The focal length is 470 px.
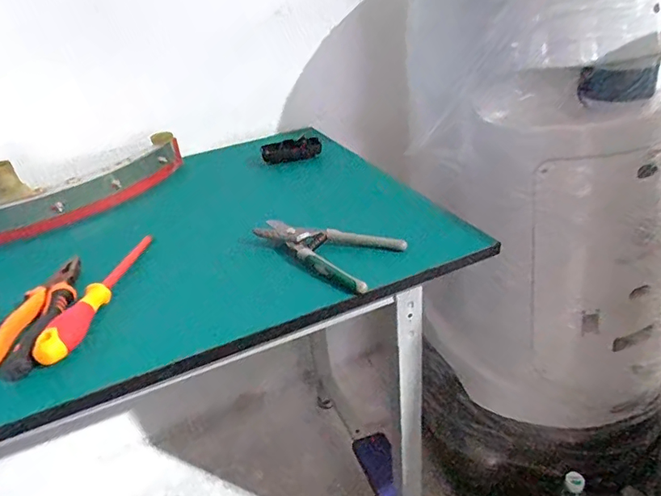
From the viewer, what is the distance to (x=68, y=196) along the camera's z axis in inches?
28.80

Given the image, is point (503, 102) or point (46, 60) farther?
point (46, 60)

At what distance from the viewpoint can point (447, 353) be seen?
3.267ft

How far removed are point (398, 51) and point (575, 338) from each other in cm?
64.6

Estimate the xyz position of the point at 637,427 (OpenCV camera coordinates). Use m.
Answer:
(0.604, 0.354, 0.932)

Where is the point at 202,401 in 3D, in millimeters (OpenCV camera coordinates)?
(-361, 433, 1333)

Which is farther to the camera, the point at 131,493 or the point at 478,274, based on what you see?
the point at 131,493

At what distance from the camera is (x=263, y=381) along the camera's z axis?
51.68 inches

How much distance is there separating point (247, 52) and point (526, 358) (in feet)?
2.95

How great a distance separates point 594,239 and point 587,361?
0.25 m

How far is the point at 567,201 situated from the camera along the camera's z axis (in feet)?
2.41

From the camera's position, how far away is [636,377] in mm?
884

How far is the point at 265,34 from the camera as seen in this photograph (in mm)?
1067

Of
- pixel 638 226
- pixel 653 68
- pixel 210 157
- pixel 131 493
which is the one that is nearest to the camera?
pixel 653 68

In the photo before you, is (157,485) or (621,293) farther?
(157,485)

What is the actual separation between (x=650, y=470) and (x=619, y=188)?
0.58m

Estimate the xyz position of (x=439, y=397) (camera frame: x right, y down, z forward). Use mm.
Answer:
(240, 326, 1036)

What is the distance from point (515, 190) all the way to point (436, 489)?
0.68 metres

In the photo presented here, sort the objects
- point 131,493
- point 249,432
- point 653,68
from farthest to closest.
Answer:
point 249,432, point 131,493, point 653,68

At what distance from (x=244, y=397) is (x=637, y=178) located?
1.06 m

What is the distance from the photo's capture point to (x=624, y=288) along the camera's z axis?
0.81m

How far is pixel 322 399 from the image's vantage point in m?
1.25

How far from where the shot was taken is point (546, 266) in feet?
2.63
